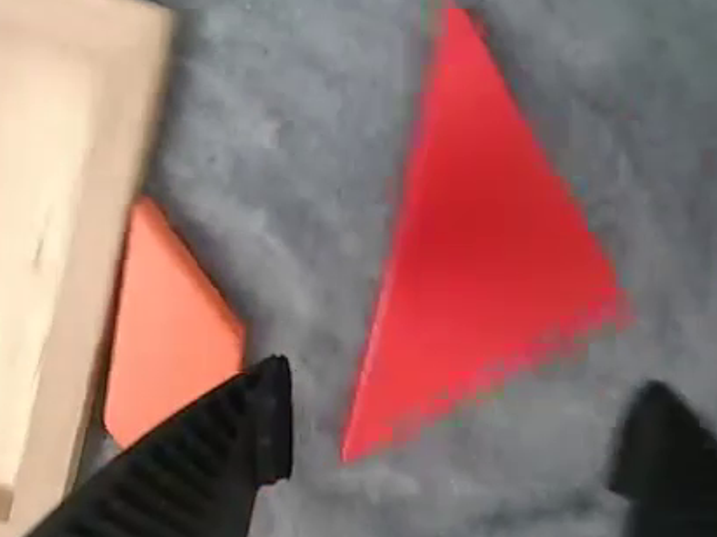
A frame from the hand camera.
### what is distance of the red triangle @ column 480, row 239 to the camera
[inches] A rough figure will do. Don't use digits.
six inches

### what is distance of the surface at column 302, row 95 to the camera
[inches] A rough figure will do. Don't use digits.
six inches

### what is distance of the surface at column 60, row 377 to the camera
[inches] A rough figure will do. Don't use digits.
six inches

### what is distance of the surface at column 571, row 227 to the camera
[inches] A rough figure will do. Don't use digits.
six inches

